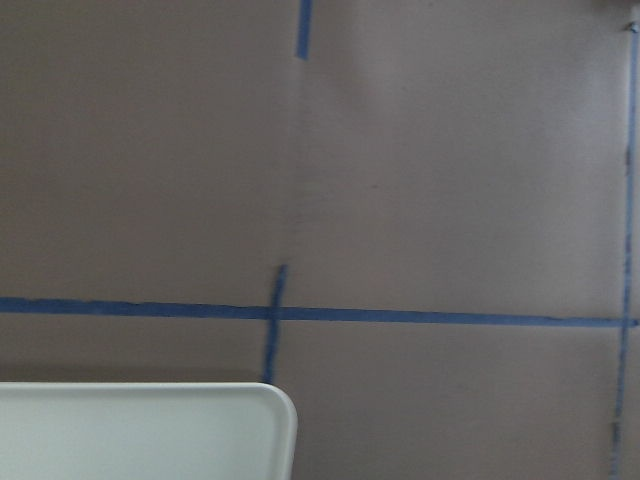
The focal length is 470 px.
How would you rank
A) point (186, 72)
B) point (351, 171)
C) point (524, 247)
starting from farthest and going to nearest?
point (524, 247), point (351, 171), point (186, 72)

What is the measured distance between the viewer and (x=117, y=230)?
32.4 cm

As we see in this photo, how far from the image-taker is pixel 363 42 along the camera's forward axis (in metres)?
0.399

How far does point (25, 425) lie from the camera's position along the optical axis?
0.297 metres

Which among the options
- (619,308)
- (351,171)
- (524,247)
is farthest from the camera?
(619,308)

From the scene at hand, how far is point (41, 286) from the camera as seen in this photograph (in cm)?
30.6

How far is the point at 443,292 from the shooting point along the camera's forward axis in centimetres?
41.8

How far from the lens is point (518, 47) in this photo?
461 millimetres

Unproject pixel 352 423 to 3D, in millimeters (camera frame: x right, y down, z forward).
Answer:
(26, 148, 381)

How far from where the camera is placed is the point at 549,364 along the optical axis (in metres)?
0.459

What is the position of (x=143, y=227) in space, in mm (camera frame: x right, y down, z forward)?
(-125, -11, 330)

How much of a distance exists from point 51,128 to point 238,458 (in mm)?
267

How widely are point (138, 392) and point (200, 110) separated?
0.679 feet

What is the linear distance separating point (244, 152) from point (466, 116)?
215 millimetres

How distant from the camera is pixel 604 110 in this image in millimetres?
501

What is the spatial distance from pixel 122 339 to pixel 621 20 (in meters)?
0.603

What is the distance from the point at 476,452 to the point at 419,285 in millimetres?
164

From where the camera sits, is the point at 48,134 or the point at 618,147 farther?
the point at 618,147

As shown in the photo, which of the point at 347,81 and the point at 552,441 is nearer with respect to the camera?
the point at 347,81

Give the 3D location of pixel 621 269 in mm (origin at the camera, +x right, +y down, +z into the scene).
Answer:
(325, 29, 501)

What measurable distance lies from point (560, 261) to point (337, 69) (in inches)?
11.51

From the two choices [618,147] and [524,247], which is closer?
[524,247]

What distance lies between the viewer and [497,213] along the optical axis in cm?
44.4
